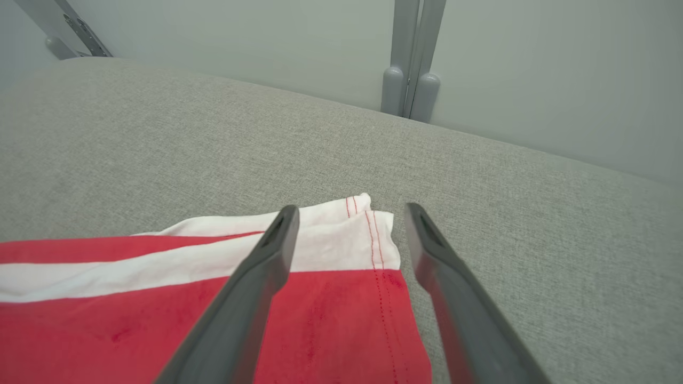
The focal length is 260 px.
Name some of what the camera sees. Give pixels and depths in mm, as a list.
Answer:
- grey post (405,58): 479 mm

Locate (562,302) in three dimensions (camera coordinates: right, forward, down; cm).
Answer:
(13.6, 15.6, 6.9)

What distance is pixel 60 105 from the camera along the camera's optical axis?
0.979 ft

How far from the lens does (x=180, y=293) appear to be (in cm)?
14.7

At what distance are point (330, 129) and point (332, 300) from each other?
16.0 centimetres

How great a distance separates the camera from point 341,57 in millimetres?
530

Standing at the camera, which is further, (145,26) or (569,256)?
(145,26)

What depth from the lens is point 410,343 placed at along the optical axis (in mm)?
132

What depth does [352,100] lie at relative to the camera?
602 mm

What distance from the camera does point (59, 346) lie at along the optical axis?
13.7 centimetres

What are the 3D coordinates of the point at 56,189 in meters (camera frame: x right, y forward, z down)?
(-0.251, 0.223, -0.001)

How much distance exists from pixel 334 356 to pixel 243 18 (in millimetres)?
644

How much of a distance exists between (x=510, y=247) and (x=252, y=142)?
22.3 centimetres

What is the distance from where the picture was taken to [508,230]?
0.184 metres

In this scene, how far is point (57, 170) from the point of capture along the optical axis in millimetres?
236

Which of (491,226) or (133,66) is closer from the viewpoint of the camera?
(491,226)

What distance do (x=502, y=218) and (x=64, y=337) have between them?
28.4 cm

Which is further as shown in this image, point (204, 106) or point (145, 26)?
point (145, 26)
